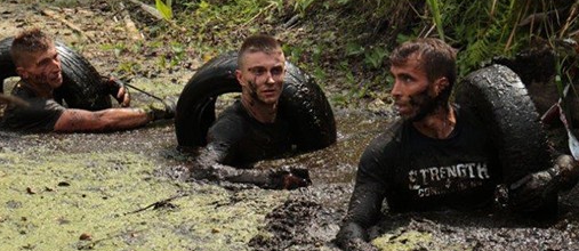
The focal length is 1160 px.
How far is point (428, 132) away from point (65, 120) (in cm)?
336

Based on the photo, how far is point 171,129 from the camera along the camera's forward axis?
818 centimetres

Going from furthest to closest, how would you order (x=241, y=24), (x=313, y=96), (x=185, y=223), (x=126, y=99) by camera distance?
(x=241, y=24) > (x=126, y=99) > (x=313, y=96) > (x=185, y=223)

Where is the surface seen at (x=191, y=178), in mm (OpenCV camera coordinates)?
(-553, 299, 6568)

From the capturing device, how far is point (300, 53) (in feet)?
30.6

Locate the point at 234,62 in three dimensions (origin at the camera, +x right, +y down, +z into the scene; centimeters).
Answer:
(-35, -40, 734)

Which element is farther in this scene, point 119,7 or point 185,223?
point 119,7

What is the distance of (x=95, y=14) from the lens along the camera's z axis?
38.1ft

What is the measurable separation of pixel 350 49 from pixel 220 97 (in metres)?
1.06

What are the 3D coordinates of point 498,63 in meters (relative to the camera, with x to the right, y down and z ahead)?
(1.20, -0.36, 6.63)

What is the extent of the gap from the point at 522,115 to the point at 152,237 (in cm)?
181

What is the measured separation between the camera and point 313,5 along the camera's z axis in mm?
9978

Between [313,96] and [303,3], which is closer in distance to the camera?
[313,96]

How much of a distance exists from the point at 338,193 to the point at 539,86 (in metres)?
1.42

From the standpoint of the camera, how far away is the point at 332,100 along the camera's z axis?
27.2ft

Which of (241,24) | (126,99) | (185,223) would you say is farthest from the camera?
(241,24)

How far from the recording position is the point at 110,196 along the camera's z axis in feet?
20.4

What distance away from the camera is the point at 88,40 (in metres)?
10.8

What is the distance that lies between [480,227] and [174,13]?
6.51 metres

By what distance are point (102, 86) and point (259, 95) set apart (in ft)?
6.56

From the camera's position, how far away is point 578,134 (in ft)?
21.5

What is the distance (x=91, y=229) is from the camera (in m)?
5.58

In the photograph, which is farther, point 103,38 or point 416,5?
point 103,38
